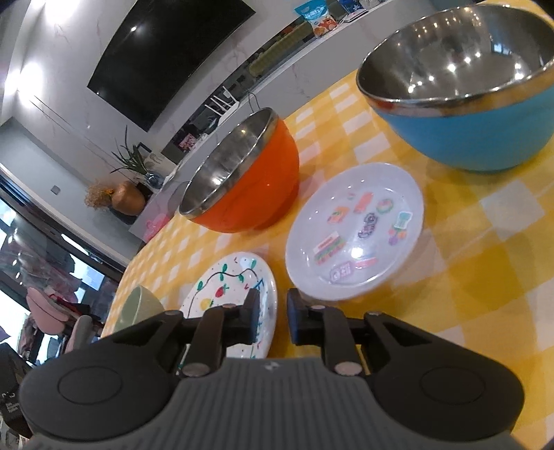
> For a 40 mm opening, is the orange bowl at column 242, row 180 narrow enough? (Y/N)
N
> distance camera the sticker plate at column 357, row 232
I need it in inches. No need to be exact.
Estimated at 6 in.
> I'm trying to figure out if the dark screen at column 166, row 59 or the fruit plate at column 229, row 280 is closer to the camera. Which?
The fruit plate is nearer.
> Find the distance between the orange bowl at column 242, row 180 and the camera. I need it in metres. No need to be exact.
0.17 m or so.
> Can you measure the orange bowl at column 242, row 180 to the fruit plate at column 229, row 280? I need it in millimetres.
Roughly 78 mm in a straight line.
